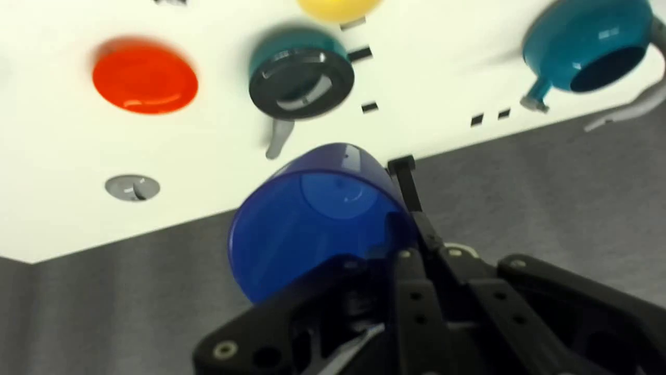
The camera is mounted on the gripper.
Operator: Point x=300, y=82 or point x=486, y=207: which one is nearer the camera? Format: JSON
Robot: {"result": "point x=300, y=82"}
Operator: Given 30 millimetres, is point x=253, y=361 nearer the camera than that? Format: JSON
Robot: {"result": false}
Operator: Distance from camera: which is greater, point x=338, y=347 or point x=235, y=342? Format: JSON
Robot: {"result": "point x=338, y=347"}
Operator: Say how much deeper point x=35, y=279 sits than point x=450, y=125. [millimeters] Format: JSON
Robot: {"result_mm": 742}
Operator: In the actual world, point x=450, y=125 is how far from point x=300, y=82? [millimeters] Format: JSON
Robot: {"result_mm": 298}
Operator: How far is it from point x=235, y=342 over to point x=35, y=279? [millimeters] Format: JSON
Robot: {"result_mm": 1648}
